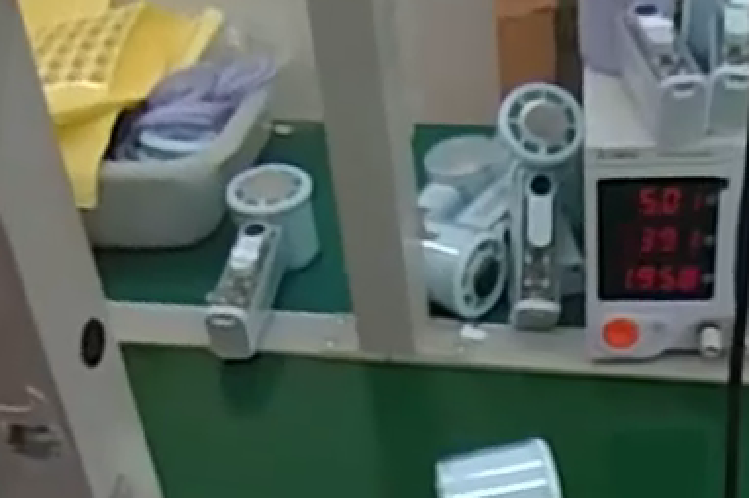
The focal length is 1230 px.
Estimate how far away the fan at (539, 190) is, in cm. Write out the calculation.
Opposite edges: (540, 82), (540, 330)
Physical size ≈ 16.2 cm
Size in pixels = 330 - 82 = 248 px
Depth = focal length * physical size / size in pixels = 1230 * 16.2 / 248 = 80.3 cm
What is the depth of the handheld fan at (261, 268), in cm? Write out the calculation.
Opposite edges: (283, 163), (246, 359)
Physical size ≈ 13.5 cm
Size in pixels = sqrt((283 - 246)^2 + (359 - 163)^2) = 199 px
Depth = focal length * physical size / size in pixels = 1230 * 13.5 / 199 = 83.4 cm
